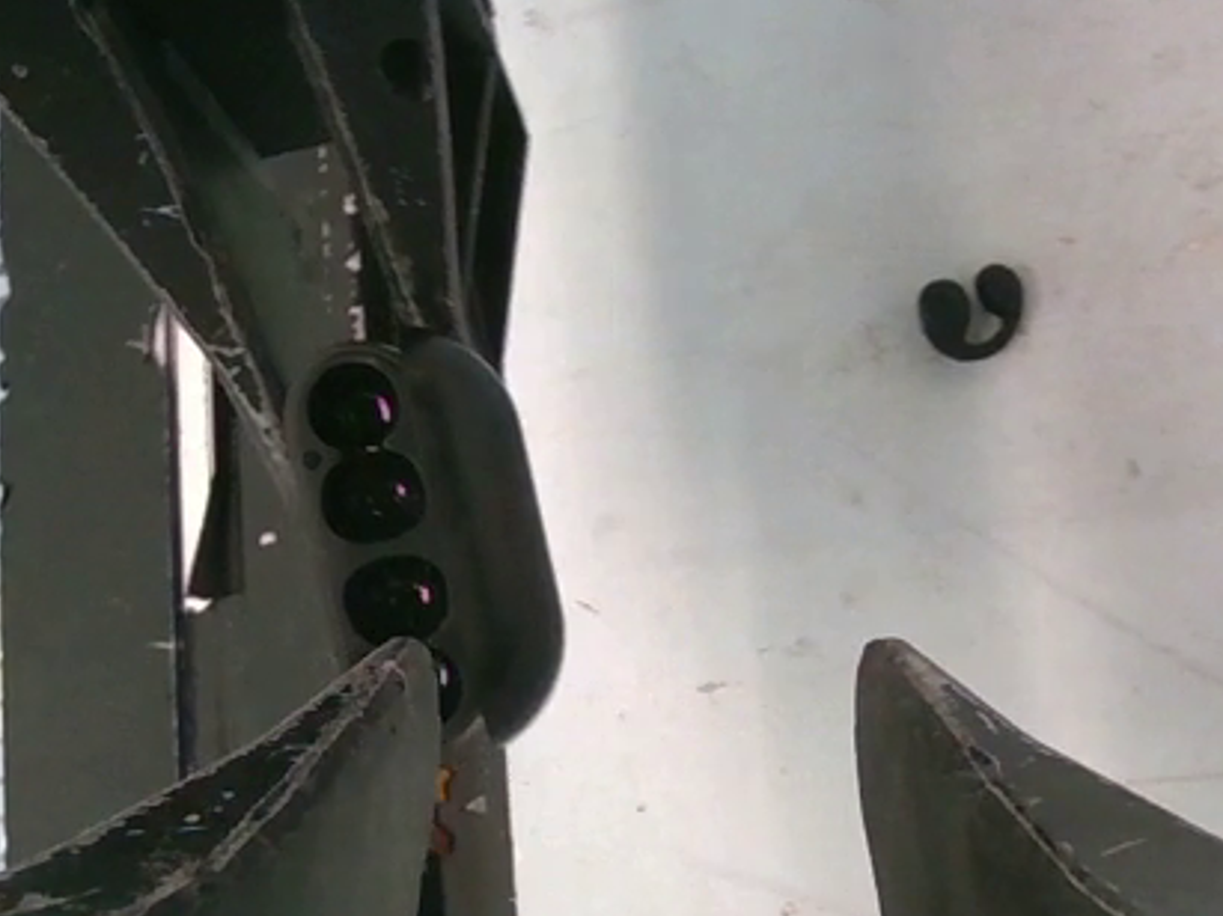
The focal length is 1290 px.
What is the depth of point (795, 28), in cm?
34.9
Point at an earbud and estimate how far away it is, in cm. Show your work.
Position in the image: (1001, 284)
Edges: (925, 329), (1022, 302)
Apparent size = √((1022 - 925)² + (329 - 302)²) = 101 px
Physical size ≈ 2.5 cm
Distance = focal length × physical size / apparent size = 1290 × 2.5 / 101 = 31.9 cm
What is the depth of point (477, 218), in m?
0.220
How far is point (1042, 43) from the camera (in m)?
0.333
